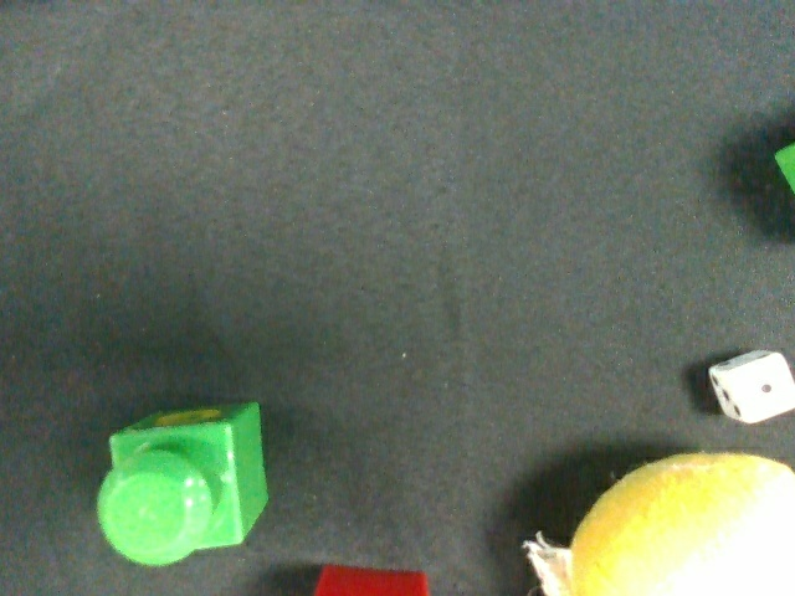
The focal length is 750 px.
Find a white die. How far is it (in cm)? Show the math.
Position in the image: (752, 384)
Opposite edges: (742, 354), (766, 419)
Span in the image = sqrt((766 - 742)^2 + (419 - 354)^2) = 69 px
Real span: about 2.0 cm
Depth = focal length * real span / span in the image = 750 * 2.0 / 69 = 21.7 cm
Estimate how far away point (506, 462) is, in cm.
23.0
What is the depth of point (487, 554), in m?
0.23
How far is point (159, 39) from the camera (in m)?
0.23
